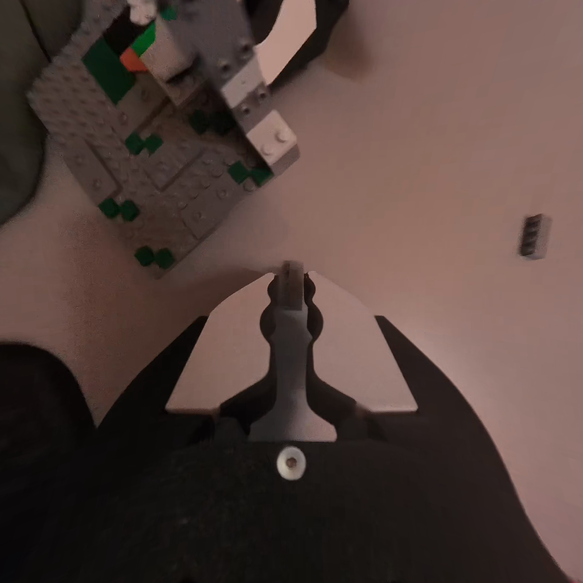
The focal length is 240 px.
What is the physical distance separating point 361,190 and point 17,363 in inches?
9.15

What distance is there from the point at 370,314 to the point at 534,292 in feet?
0.56

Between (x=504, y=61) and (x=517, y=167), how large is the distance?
89mm

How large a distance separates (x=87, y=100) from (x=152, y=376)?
144 mm

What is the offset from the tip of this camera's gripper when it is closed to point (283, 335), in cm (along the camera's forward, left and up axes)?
(1.7, 0.5, -3.7)

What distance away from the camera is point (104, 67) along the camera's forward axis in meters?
0.12

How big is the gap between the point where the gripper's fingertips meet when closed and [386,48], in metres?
0.20

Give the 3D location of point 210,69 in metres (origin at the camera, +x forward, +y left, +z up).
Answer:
(0.076, 0.025, 0.069)

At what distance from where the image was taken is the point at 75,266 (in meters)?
0.15

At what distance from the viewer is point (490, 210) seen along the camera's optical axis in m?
0.18

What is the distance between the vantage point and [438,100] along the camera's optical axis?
0.614ft

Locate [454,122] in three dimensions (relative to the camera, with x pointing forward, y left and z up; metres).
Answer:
(0.187, -0.124, 0.129)

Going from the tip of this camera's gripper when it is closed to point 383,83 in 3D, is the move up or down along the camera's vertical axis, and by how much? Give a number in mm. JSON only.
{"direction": "up", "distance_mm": 148}

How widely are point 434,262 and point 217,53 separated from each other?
169 mm

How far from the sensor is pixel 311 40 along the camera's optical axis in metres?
0.15

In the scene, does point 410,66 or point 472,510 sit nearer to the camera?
point 472,510

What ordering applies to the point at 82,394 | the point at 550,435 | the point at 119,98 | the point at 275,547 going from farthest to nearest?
the point at 550,435, the point at 82,394, the point at 119,98, the point at 275,547

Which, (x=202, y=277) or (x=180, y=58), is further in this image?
(x=202, y=277)

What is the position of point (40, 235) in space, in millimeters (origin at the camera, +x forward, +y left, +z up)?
(154, 158, 35)

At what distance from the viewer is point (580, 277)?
184 millimetres

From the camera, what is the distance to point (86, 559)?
0.126ft

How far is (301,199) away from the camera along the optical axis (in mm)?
171

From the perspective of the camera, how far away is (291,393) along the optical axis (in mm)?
158

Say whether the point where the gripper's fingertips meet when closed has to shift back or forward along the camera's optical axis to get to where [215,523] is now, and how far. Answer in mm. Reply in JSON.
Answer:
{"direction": "back", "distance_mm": 102}

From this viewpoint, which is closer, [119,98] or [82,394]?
[119,98]

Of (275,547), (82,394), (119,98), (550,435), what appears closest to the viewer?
(275,547)
